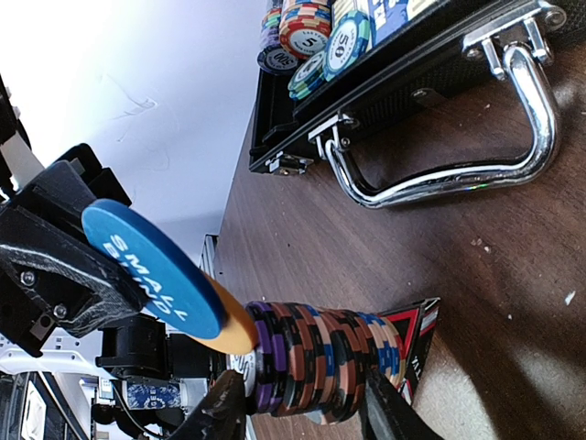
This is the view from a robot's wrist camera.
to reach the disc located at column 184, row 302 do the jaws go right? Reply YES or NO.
NO.
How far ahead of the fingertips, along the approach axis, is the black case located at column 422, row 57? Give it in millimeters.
36
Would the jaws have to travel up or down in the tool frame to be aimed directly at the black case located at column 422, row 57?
up
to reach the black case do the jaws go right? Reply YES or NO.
YES.
